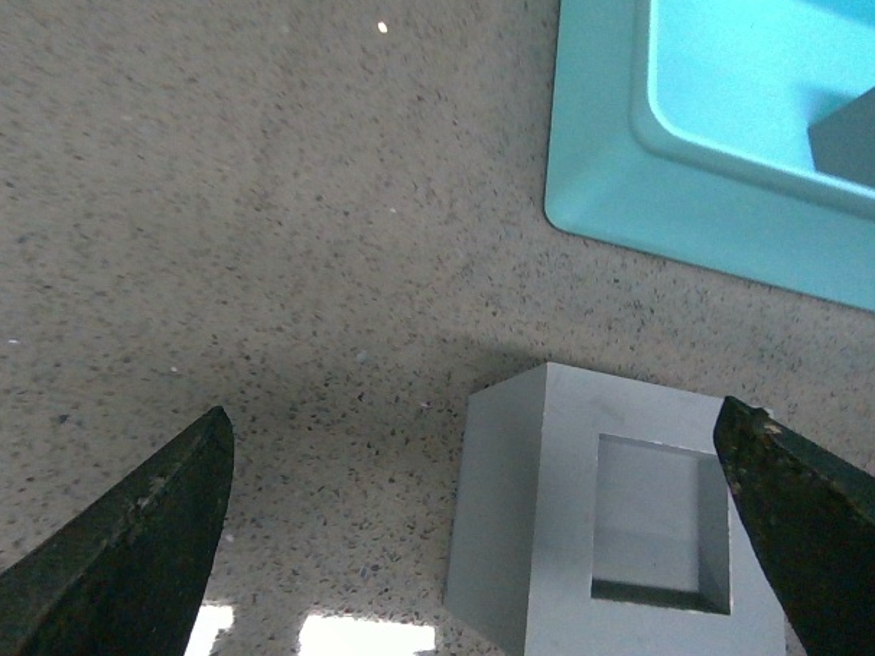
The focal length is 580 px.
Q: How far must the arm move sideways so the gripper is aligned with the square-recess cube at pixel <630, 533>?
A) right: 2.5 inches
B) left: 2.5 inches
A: A
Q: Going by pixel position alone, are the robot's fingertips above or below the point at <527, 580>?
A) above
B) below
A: A
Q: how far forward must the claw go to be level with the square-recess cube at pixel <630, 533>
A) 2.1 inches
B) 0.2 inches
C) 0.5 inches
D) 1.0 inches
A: A
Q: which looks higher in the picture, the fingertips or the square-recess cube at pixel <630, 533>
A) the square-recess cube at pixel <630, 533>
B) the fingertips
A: B
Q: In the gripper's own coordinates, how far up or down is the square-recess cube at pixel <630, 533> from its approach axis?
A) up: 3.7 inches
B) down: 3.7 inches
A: B
